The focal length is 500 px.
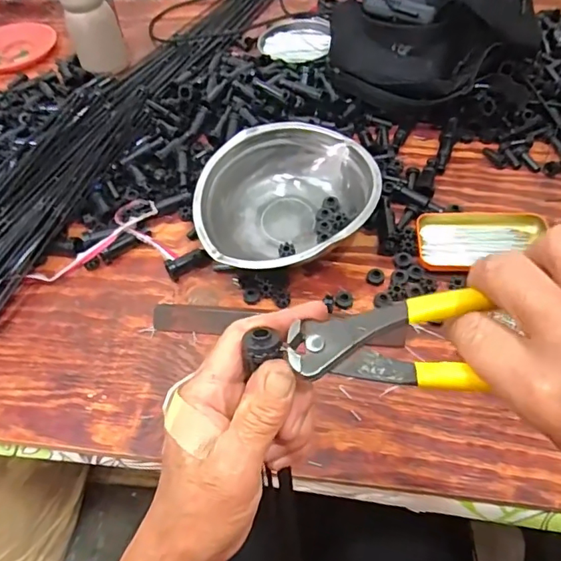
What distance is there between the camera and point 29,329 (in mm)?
572

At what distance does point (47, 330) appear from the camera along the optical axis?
22.33 inches

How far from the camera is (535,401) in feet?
0.622

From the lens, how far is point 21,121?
0.792 metres

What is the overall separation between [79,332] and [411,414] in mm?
365

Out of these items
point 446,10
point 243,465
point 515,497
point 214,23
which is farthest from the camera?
point 214,23

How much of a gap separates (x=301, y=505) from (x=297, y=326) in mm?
670

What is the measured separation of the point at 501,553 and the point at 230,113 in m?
1.017

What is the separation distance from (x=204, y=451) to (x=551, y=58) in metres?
0.768

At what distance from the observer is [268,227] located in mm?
610

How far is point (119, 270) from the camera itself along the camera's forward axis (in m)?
0.610

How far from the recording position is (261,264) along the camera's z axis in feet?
1.726

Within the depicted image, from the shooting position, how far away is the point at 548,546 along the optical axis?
1.052 metres

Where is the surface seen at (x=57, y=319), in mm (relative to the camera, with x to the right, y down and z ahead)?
(-256, 45, 577)

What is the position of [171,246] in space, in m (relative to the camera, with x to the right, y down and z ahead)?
(-0.136, -0.042, 0.626)

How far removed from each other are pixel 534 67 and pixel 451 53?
12.7cm

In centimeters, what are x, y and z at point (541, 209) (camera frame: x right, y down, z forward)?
(32.2, -8.8, 62.3)

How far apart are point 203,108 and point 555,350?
67.1 centimetres

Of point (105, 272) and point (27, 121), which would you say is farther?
point (27, 121)

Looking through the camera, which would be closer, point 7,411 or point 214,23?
point 7,411

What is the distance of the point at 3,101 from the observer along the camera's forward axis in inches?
33.01

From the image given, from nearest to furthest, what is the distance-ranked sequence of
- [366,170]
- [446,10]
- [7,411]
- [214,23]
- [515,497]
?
[515,497] → [7,411] → [366,170] → [446,10] → [214,23]

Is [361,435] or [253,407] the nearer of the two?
[253,407]
